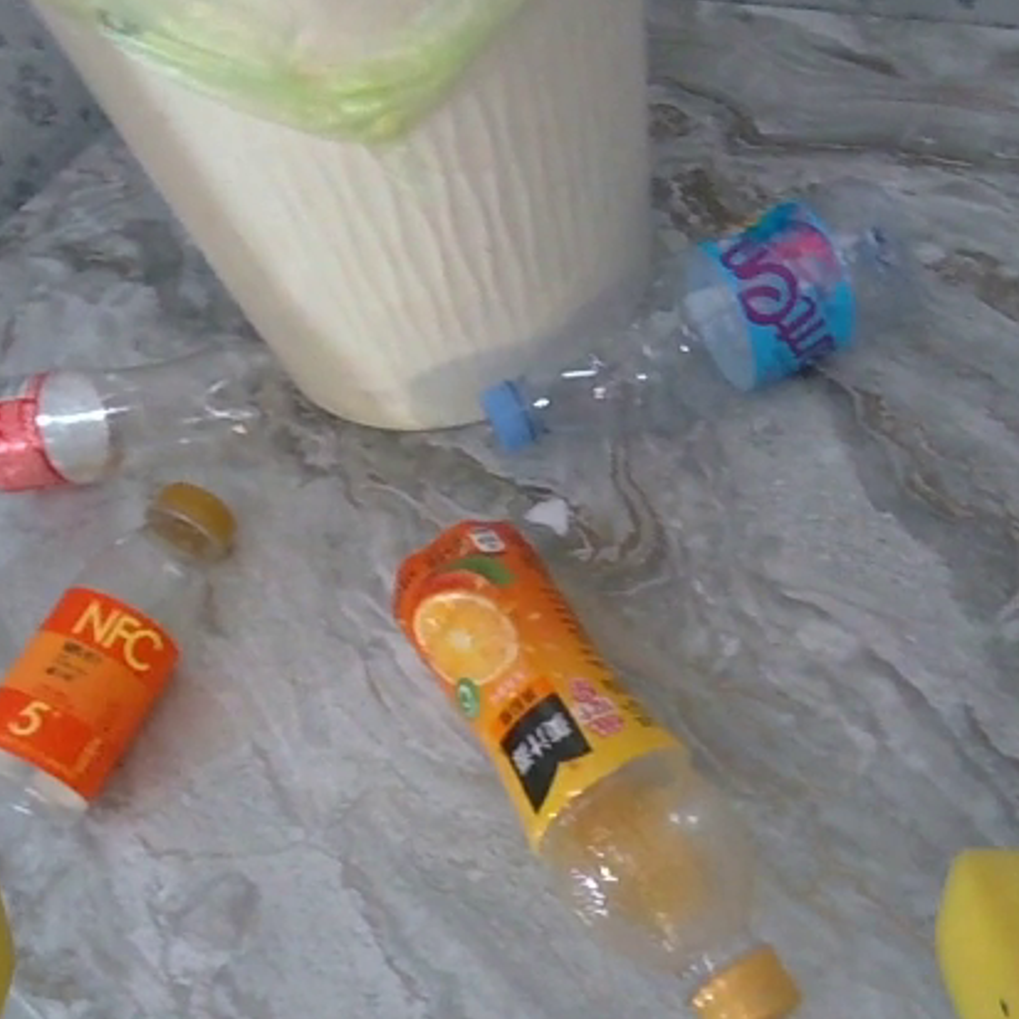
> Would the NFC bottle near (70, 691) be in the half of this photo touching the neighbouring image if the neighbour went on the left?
yes
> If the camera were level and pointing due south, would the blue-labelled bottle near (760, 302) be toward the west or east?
west
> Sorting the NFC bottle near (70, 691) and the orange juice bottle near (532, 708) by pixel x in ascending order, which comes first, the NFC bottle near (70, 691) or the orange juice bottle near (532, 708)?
the NFC bottle
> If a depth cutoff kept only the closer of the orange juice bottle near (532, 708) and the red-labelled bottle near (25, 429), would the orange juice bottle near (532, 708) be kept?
yes
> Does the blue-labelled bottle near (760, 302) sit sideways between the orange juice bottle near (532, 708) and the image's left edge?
no
